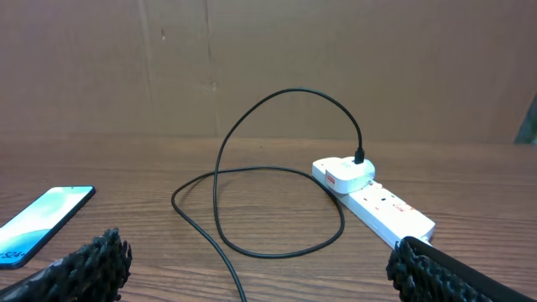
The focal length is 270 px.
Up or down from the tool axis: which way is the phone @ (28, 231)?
down
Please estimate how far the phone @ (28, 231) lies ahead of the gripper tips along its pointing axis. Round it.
~21 cm
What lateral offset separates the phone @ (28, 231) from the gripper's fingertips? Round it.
left by 31 cm
